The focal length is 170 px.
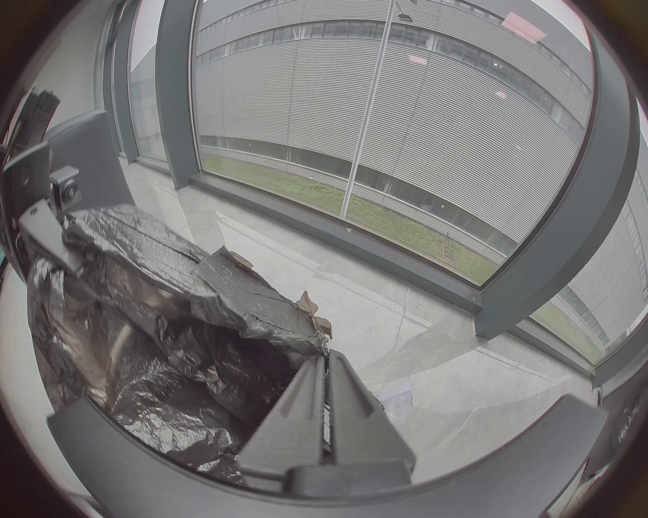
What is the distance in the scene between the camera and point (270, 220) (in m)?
0.635

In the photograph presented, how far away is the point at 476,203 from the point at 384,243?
303 millimetres

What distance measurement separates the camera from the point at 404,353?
37.1 cm

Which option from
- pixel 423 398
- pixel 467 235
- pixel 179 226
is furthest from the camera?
pixel 179 226

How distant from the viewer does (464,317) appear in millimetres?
453

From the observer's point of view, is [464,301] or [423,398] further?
[464,301]

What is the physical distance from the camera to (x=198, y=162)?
0.746 metres

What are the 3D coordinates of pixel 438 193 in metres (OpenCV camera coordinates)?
(0.311, -0.180, 0.405)

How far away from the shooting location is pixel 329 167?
20.10 inches

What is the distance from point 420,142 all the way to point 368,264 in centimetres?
37.8

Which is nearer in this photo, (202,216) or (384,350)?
(384,350)

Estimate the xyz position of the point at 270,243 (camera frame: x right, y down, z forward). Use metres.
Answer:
(-0.173, -0.053, 0.555)

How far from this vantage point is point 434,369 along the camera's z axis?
344 millimetres

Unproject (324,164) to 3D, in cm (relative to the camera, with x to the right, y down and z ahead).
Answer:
(0.2, -29.9, 51.0)

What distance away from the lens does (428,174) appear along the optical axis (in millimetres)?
389

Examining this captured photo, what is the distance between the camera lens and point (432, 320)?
0.440 meters

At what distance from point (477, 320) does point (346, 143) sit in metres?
0.680

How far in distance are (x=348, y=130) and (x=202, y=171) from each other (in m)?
0.838

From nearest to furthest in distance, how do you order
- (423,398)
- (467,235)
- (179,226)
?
(423,398) < (467,235) < (179,226)

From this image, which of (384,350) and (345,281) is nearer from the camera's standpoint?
(384,350)

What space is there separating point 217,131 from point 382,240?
33.07 inches

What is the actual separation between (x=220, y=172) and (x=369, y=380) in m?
1.008

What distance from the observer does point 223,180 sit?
2.391ft
